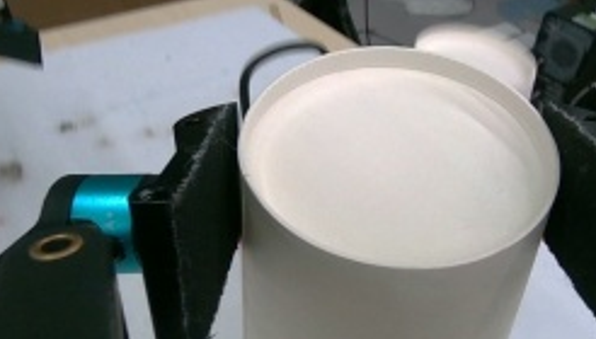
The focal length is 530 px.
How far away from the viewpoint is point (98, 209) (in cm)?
8.3

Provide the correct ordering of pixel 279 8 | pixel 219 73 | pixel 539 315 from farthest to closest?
pixel 279 8
pixel 219 73
pixel 539 315

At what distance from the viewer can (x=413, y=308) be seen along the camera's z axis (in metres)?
0.080

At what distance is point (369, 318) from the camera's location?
0.082 m

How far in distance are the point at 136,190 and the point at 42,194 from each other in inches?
14.95

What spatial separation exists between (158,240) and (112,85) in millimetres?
497

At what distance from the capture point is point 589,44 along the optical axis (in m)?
1.384

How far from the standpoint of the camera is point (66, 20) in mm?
1877

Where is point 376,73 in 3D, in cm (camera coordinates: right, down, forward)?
(1.6, -2.0, 10.7)

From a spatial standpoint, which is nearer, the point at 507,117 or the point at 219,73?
the point at 507,117

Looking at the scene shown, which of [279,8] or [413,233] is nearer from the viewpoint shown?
[413,233]

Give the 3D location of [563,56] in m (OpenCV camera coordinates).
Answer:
(0.768, -0.327, 1.458)

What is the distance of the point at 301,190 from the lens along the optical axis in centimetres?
8.8

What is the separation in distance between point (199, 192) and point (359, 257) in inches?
1.05

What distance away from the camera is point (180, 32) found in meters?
0.627

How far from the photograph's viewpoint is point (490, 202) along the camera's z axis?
85 mm

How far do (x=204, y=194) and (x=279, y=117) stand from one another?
2.3 cm

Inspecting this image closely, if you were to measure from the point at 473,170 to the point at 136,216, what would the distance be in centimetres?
5.5

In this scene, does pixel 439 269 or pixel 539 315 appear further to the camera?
pixel 539 315

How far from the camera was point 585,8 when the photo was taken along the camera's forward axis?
1461 millimetres

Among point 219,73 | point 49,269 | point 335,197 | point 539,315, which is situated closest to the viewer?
point 49,269

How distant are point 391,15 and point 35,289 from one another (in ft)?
7.496

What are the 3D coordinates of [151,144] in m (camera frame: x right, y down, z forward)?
(-0.126, -0.022, 0.471)
